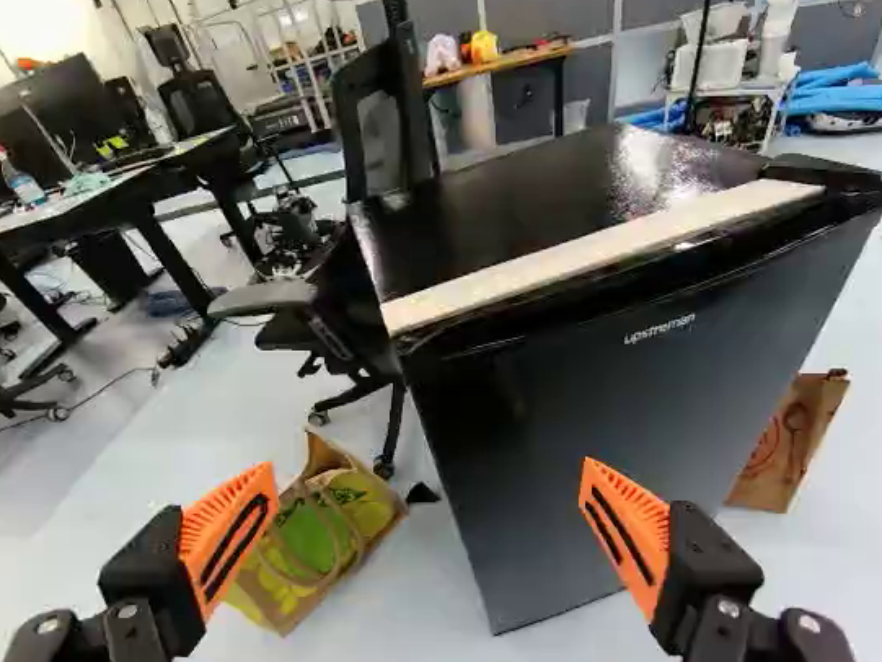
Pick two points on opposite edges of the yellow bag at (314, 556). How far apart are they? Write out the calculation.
True size ≈ 46.1 cm
Edges: (277, 631), (361, 463)
Apparent size = √((361 − 277)² + (631 − 463)²) = 188 px
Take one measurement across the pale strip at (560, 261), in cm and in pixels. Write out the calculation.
True size ≈ 41.0 cm
Edges: (385, 321), (796, 182)
Apparent size = √((796 − 385)² + (321 − 182)²) = 434 px
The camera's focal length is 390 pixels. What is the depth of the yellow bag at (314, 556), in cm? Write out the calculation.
Depth = focal length × true size / apparent size = 390 × 46.1 / 188 = 95.6 cm
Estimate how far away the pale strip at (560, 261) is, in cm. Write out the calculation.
Depth = focal length × true size / apparent size = 390 × 41.0 / 434 = 36.8 cm
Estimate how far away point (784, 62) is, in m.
1.873
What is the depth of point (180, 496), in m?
1.339
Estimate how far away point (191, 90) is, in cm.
196.4
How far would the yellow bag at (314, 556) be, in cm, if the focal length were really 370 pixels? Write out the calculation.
Depth = focal length × true size / apparent size = 370 × 46.1 / 188 = 90.7 cm
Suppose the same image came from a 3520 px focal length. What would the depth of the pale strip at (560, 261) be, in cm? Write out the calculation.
Depth = focal length × true size / apparent size = 3520 × 41.0 / 434 = 332.5 cm
